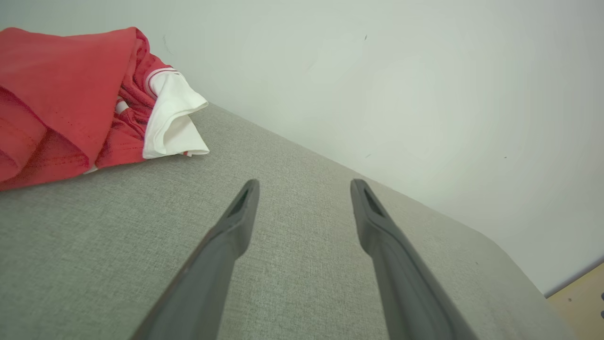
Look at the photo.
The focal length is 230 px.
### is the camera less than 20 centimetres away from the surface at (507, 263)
No.

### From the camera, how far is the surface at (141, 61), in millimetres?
That's 250 millimetres.

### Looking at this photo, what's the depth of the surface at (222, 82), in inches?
Close to 21.5 inches.

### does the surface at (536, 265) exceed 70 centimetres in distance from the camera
Yes.

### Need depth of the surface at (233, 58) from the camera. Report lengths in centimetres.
52.3 centimetres or so.

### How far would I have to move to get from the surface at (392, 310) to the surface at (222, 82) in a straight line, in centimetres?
Just about 57.7 centimetres.

